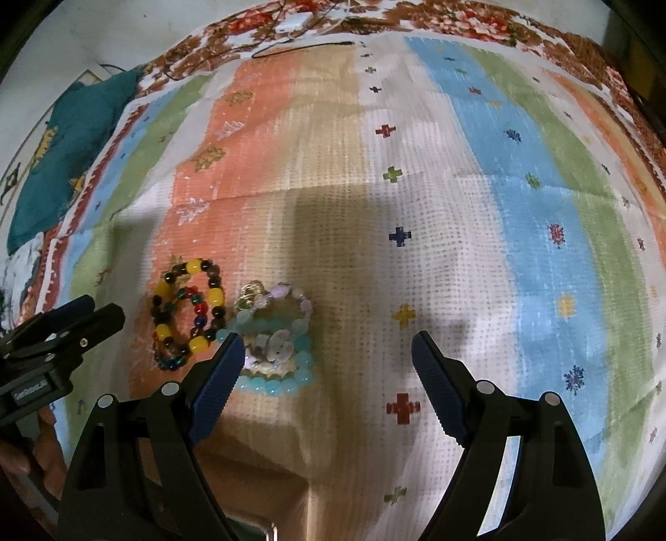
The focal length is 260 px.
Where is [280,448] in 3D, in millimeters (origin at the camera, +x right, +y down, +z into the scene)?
(-34, 115, 137)

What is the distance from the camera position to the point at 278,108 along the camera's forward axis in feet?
0.87

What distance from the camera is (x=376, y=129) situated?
8.64 inches

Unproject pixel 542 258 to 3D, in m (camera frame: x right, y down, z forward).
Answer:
(0.163, -0.011, 0.148)

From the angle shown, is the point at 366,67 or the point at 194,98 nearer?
the point at 366,67

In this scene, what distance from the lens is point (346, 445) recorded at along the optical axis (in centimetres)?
13.0

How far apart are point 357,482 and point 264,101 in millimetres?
408

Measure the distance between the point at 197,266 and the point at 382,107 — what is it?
245mm

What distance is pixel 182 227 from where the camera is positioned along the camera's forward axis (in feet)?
0.71

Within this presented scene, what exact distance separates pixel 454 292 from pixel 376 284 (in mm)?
52

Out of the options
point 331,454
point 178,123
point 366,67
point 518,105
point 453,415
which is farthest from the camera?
point 178,123

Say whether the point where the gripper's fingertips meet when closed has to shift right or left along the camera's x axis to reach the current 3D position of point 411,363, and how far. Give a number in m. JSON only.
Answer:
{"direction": "right", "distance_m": 0.047}

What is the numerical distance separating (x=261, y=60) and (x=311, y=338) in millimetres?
485

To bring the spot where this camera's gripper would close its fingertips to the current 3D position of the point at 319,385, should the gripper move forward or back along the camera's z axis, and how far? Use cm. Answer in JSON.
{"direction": "forward", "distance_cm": 1.9}

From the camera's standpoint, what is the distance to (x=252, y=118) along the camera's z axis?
0.27m

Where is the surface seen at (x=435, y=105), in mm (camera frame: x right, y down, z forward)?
(113, -182, 220)

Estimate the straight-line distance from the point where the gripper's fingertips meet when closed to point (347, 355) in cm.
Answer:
2.9

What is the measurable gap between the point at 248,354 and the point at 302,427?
6.1 centimetres

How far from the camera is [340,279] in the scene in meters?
0.17

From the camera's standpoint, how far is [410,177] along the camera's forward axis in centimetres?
19.1

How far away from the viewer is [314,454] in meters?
0.13

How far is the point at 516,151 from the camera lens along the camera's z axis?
18.4 cm

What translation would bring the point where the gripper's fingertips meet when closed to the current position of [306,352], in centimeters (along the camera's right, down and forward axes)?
(-1.8, 1.5, 2.8)

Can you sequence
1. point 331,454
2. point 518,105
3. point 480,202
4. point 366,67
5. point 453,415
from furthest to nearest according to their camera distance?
1. point 366,67
2. point 518,105
3. point 480,202
4. point 331,454
5. point 453,415

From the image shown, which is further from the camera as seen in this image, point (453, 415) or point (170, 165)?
point (170, 165)

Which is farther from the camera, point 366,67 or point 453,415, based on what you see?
point 366,67

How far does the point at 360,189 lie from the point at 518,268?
0.14 meters
